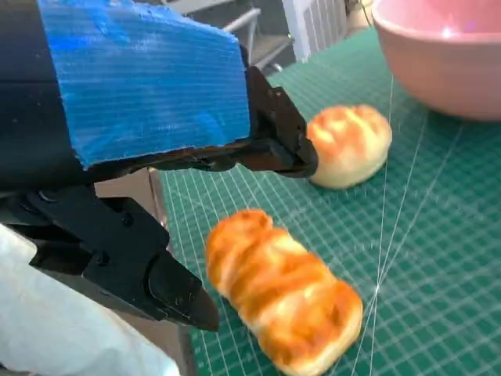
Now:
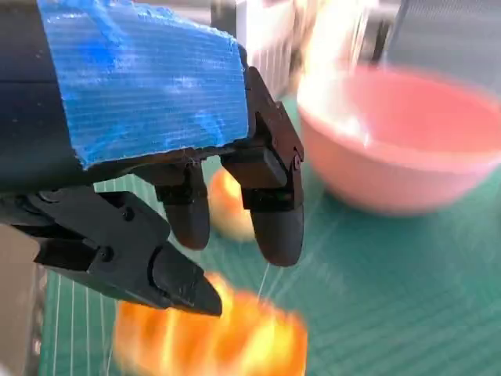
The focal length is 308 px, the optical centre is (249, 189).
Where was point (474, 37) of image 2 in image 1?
out of view
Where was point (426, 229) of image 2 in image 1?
out of view
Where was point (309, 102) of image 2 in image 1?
[386, 18]
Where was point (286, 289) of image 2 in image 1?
[410, 226]
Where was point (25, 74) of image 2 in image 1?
on the gripper
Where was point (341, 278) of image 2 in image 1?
[477, 201]
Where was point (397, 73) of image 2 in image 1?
out of view
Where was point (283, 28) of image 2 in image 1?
out of view
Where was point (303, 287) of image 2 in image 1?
[431, 220]
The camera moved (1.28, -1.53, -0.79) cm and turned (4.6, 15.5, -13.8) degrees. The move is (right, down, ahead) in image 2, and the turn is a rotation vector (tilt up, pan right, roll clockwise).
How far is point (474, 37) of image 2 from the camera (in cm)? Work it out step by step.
In image 1: out of view, so can't triangulate
Depth by eye: about 92.3 cm
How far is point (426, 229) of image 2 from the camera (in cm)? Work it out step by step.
In image 1: out of view, so can't triangulate
Depth by eye: about 29.4 cm
